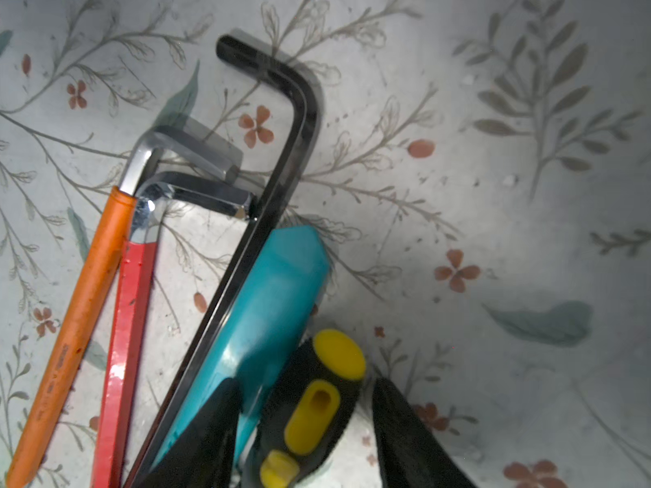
Q1. Can you measure the black-and-yellow screwdriver at (313, 405) to the surface at (358, 422)? Answer in cm. Roughly is fine.
A1. 3 cm

Q2. Can you measure the surface at (566, 103) to the surface at (255, 128)? Answer in cm. Roughly is fine.
A2. 10 cm

Q3. Can you measure the surface at (631, 249) to the surface at (457, 186)? Answer in cm. Roughly is fine.
A3. 5 cm

Q4. Can you measure the surface at (276, 294) to the surface at (201, 78)? Answer in cm. Roughly is fine.
A4. 8 cm

Q5. How far does the black-and-yellow screwdriver at (313, 405) lie from the point of view of this shot? Answer in cm. Roughly is fine.
A5. 8 cm

Q6. is the surface at (276, 294) further away than 4 cm from cam
Return a boolean.
A6. True

